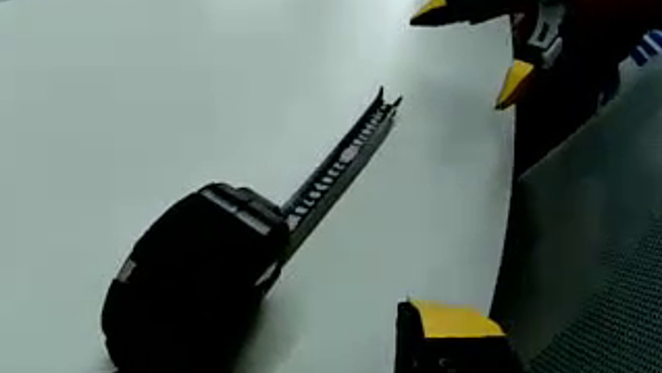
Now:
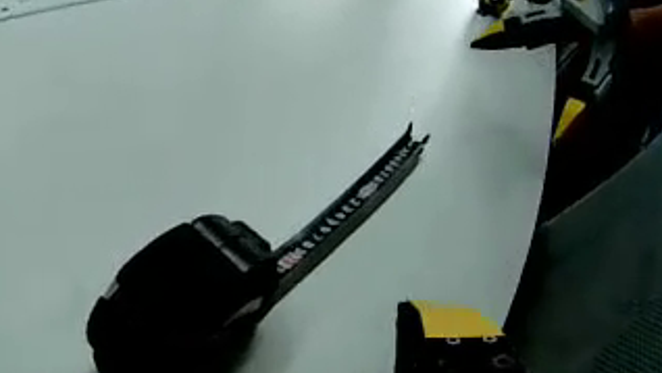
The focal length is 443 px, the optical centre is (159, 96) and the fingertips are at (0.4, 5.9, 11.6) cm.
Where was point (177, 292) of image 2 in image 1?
[197, 263]
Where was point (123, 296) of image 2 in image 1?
[138, 276]
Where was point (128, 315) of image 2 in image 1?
[143, 296]
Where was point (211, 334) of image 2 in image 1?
[232, 305]
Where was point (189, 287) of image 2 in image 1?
[207, 257]
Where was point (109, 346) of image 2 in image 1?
[123, 333]
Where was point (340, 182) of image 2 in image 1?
[321, 149]
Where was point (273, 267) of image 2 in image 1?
[283, 230]
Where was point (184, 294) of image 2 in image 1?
[203, 265]
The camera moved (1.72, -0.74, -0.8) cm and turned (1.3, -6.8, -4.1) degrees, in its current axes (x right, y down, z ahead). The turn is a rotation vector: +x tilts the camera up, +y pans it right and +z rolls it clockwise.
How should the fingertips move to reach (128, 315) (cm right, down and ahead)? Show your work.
In image 1: (143, 296)
Lens distortion: large, but it mostly cancels out here
Corrected for the turn = (143, 296) rotated by (-1.3, 6.8, 4.1) degrees = (181, 309)
Disparity in x = 181 - 128 = 53 px
Pixels from centre = 181 - 159 = 22 px
Depth = (focal length * move right - pixels from centre * move ahead) / disparity = (443 * 1.72 - 22 * (-0.8)) / 53 = (761.96 - (-17.6)) / 53 = 779.56 / 53 = 14.7 cm
Right of the camera ~ -1.1 cm
Down from the camera ~ 8.0 cm
From the fingertips = (right, down, depth) - fingertips = (-1.1, 8.0, 14.7) - (0.4, 5.9, 11.6) = (-1.5, 2.1, 3.1) cm
Would the fingertips close on that exact spot? no
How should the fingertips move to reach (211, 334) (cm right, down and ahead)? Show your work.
In image 1: (232, 305)
Lens distortion: large, but it mostly cancels out here
Corrected for the turn = (232, 305) rotated by (-1.3, 6.8, 4.1) degrees = (272, 330)
Disparity in x = 272 - 211 = 61 px
Pixels from centre = 272 - 159 = 113 px
Depth = (focal length * move right - pixels from centre * move ahead) / disparity = (443 * 1.72 - 113 * (-0.8)) / 61 = (761.96 - (-90.4)) / 61 = 852.36 / 61 = 14.0 cm
Right of the camera ~ 1.8 cm
Down from the camera ~ 8.4 cm
From the fingertips = (right, down, depth) - fingertips = (1.8, 8.4, 14.0) - (0.4, 5.9, 11.6) = (1.4, 2.5, 2.4) cm
Would the fingertips close on that exact spot? no
